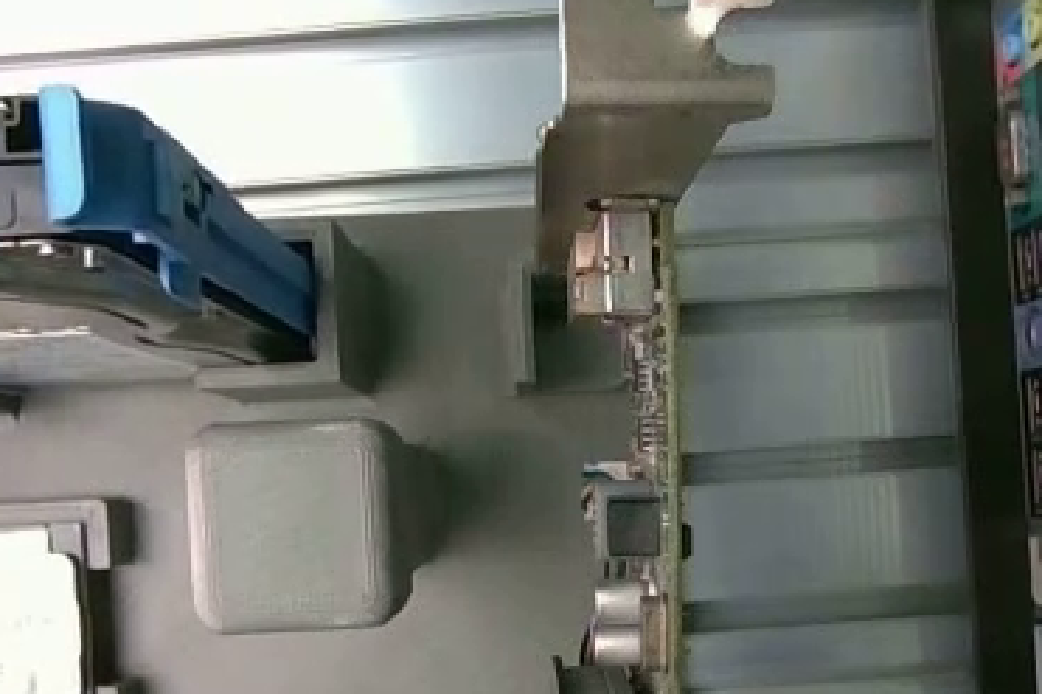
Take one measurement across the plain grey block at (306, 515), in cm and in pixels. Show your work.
True span ≈ 2.8 cm
Endpoints: (302, 424), (311, 626)
Apparent span = √((311 - 302)² + (626 - 424)²) = 202 px
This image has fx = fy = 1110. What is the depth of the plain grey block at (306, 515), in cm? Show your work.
Depth = focal length · true span / apparent span = 1110 · 2.8 / 202 = 15.4 cm
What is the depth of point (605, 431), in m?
0.292
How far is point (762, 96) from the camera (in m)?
0.121
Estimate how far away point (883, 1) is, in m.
0.292
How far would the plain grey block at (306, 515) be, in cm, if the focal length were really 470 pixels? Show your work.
Depth = focal length · true span / apparent span = 470 · 2.8 / 202 = 6.5 cm
